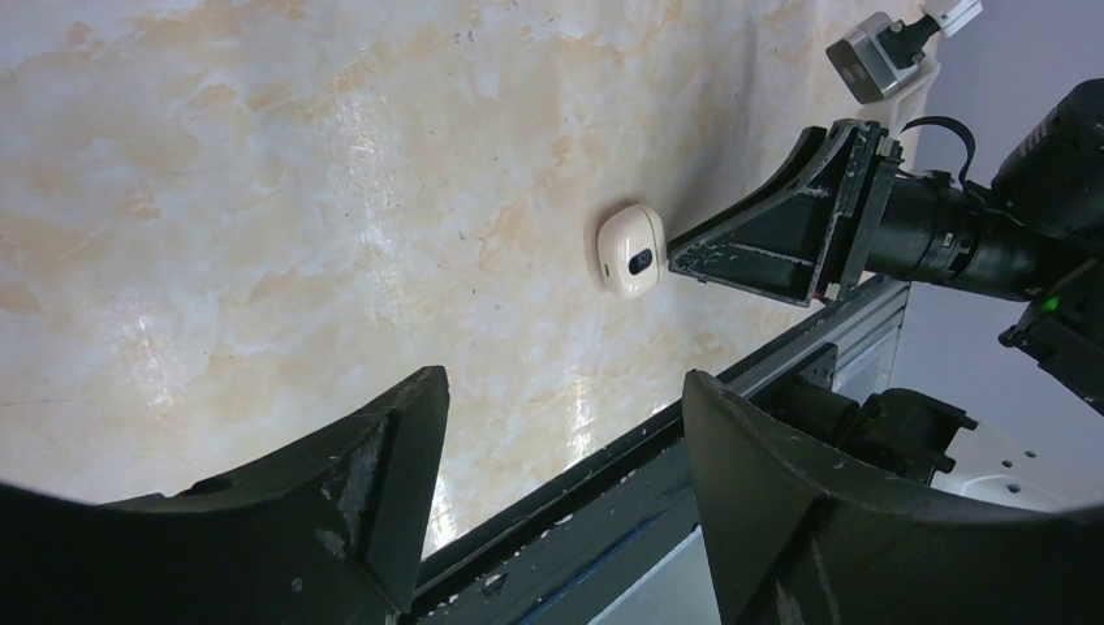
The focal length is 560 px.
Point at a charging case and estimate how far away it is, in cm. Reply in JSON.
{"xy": [630, 233], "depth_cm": 32.7}
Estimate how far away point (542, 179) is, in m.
0.29
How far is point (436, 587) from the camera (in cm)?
33.4
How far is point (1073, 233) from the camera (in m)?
0.28
